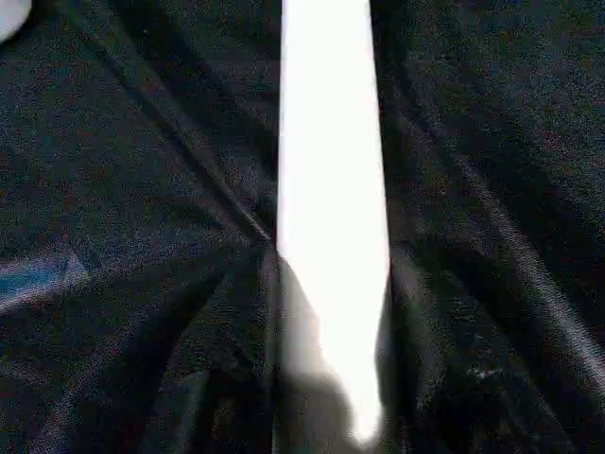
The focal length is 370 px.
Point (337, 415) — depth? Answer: Close to 3.3 inches.
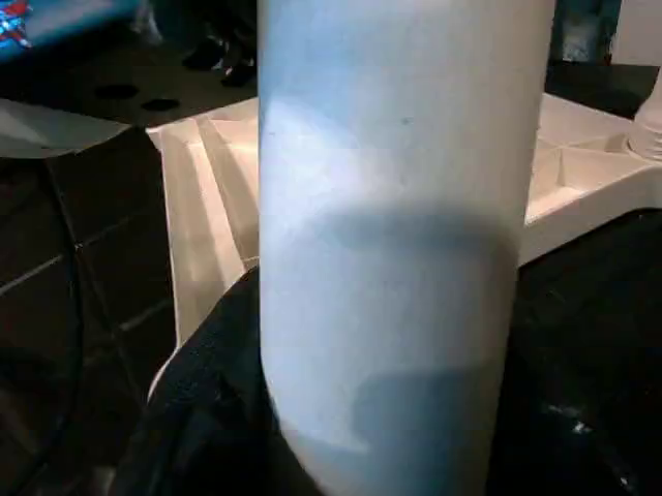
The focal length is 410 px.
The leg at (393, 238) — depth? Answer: Close to 2.3 inches.
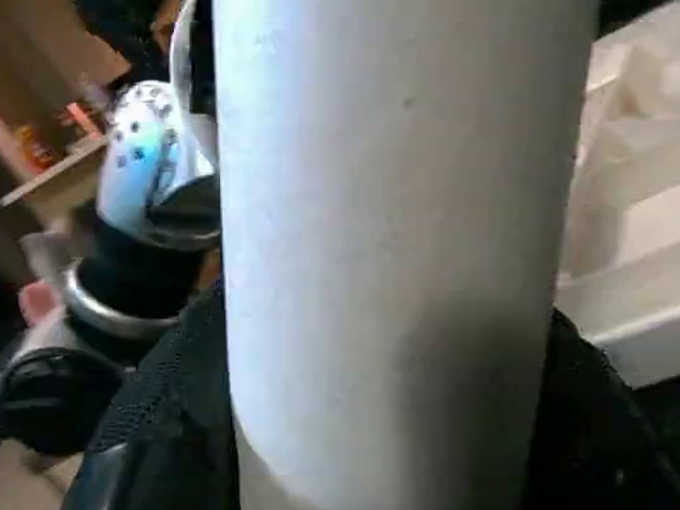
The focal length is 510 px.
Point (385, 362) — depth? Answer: Close to 2.4 inches.
